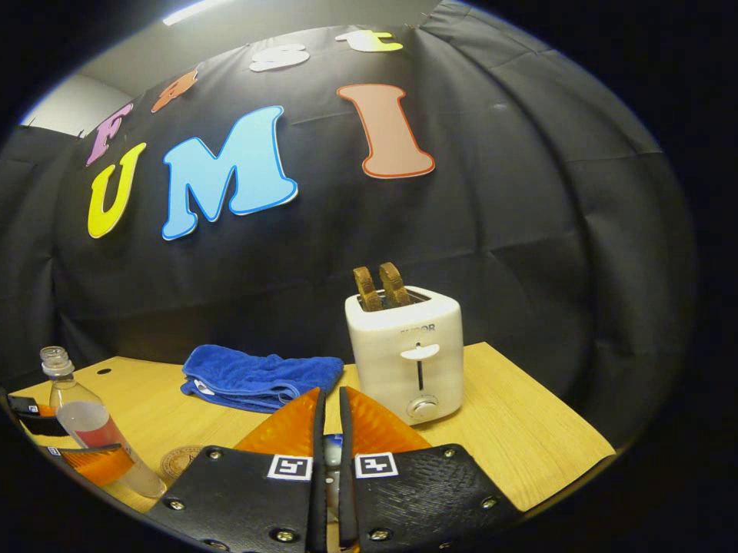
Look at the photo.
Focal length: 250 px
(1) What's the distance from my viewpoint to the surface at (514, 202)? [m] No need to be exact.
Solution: 0.43 m.
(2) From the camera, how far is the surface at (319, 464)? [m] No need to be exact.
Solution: 0.06 m.
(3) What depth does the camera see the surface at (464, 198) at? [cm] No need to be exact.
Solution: 48 cm.
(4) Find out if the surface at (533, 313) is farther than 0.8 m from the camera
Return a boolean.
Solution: False
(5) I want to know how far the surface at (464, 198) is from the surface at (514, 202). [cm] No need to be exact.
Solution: 11 cm.
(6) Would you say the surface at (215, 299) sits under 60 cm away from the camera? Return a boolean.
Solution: True
